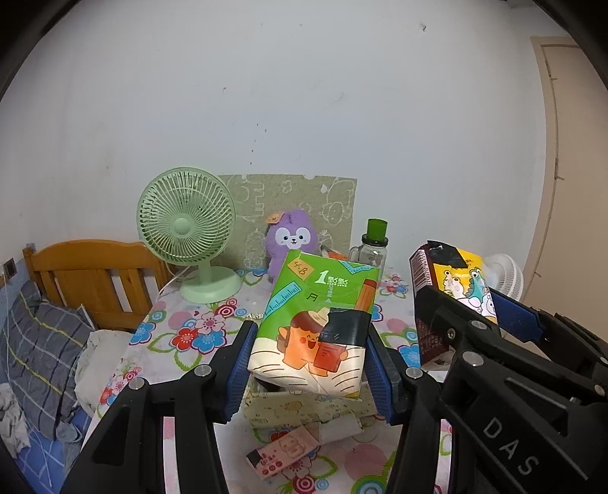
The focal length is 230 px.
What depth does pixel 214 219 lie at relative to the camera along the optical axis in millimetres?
426

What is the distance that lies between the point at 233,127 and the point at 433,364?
658 mm

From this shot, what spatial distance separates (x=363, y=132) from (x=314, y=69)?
0.235 m

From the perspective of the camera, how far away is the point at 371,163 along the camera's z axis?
2.038 feet

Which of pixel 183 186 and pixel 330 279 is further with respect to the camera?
pixel 183 186

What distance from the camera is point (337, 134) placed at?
0.575 m

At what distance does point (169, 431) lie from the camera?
0.758 ft

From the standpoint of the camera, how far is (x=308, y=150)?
0.587m

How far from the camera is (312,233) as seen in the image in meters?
0.622

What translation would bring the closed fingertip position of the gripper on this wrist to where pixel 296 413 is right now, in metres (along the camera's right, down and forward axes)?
(-0.011, 0.146, 0.114)

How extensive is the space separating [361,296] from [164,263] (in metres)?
0.688

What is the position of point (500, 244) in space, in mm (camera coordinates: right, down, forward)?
(905, -99, 812)

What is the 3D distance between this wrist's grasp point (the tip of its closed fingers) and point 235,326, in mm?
379

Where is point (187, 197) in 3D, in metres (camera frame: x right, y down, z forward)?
(-0.226, -0.129, 0.391)

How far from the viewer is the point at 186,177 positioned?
0.377 meters

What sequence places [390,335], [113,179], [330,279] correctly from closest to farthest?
1. [330,279]
2. [390,335]
3. [113,179]

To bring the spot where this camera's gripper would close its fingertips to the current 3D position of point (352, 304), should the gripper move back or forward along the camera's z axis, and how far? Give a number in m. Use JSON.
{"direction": "back", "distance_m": 0.021}

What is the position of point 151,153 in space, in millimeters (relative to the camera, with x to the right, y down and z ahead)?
(-449, -325, 513)

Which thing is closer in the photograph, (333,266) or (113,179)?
(333,266)

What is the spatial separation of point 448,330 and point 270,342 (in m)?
0.078

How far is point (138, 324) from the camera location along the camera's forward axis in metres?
0.682

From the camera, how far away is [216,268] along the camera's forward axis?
0.649 meters

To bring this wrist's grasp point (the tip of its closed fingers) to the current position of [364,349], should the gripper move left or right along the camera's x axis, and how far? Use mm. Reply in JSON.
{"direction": "right", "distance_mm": 26}

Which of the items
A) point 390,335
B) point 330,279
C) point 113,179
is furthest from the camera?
point 113,179

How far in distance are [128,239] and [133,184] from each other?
185 millimetres

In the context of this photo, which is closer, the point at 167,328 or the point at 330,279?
the point at 330,279

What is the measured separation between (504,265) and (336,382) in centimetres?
88.7
